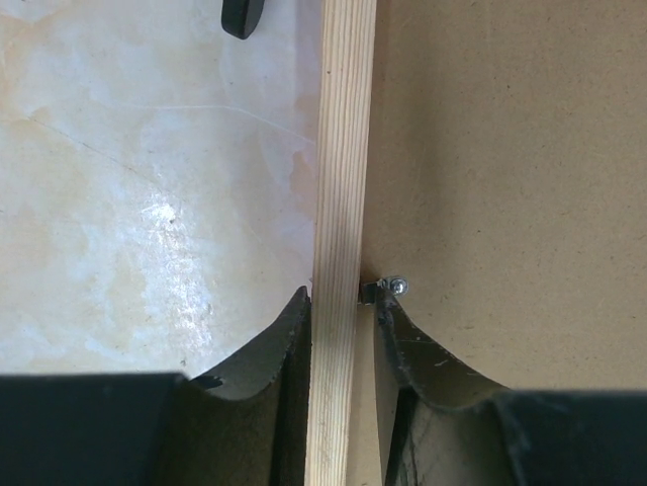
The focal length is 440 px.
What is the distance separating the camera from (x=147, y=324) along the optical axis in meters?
0.17

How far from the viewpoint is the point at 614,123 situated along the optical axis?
135 millimetres

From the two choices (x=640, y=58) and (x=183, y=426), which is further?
(x=640, y=58)

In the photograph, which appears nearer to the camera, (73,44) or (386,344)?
(386,344)

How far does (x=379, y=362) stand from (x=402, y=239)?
46mm

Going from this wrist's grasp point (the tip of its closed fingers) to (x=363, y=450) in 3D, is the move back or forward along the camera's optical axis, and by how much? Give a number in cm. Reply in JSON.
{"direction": "forward", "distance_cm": 3.1}

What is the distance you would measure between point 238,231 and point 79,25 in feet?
0.27

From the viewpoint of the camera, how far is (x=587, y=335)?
0.16 m

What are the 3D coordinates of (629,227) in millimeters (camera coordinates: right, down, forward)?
(105, -5, 144)

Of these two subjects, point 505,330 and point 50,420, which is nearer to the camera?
point 50,420

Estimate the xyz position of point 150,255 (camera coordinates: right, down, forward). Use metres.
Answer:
(-0.063, 0.005, 0.162)

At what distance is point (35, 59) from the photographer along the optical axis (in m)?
0.14

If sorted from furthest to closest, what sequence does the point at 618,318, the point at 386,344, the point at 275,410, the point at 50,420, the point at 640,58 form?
the point at 618,318 > the point at 640,58 > the point at 386,344 > the point at 275,410 > the point at 50,420

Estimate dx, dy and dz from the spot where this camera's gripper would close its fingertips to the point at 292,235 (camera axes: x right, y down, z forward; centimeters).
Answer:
(-1.8, -2.2, 0.7)

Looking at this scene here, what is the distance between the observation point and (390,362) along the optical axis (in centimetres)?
9.6

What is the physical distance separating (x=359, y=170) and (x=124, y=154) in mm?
81

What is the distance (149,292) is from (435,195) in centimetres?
11.1

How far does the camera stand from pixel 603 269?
0.15 meters

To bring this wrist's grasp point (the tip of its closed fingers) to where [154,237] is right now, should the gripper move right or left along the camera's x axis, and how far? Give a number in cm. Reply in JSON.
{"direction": "left", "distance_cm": 6.8}

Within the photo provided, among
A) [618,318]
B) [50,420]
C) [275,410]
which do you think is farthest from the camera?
[618,318]

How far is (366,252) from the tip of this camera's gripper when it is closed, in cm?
1.8

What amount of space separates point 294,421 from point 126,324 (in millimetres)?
108

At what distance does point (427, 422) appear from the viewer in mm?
60

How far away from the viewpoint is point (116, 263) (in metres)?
0.16

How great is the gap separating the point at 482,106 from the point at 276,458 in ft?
0.39

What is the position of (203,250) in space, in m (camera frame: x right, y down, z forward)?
(-0.043, 0.003, 0.160)

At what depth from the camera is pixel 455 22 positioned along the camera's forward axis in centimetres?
12.9
